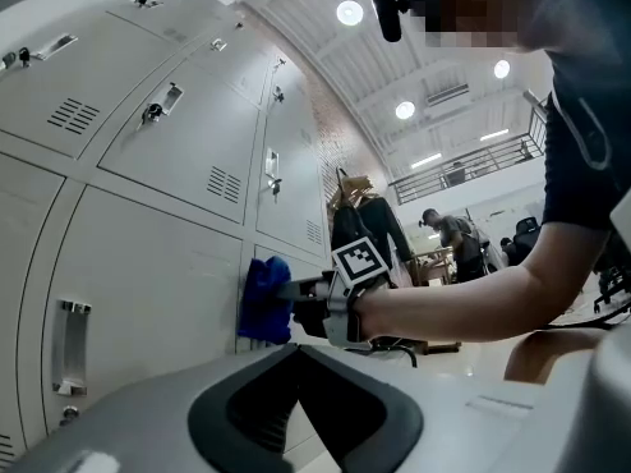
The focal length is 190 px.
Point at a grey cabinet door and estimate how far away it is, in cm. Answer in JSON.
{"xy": [144, 301], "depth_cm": 20.4}
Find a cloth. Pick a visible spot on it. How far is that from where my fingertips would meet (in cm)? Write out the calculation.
Where the fingertips would meet: pixel (309, 342), depth ~ 11.0 cm
Cloth: pixel (265, 301), depth ~ 31.3 cm
Ahead = object depth - fingertip depth = 31.3 - 11.0 = 20.3 cm
Right of the fingertips ~ -6.1 cm
Down from the fingertips ~ 2.6 cm
Total distance = sqrt(ahead**2 + right**2 + down**2) = sqrt(20.3**2 + (-6.1)**2 + 2.6**2) = 21.4 cm
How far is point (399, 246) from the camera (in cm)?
163.9
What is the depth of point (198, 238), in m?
0.286
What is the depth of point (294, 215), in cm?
50.5
